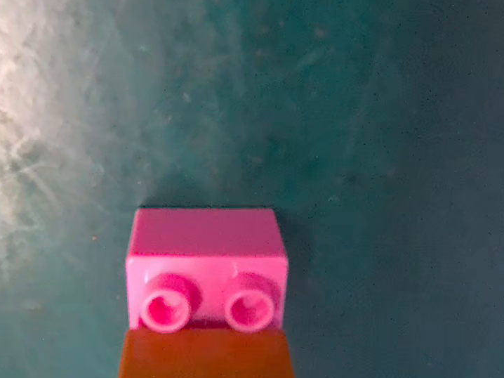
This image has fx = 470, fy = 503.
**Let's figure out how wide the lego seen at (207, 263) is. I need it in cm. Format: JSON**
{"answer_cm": 3.1}

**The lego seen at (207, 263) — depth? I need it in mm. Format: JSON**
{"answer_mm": 89}

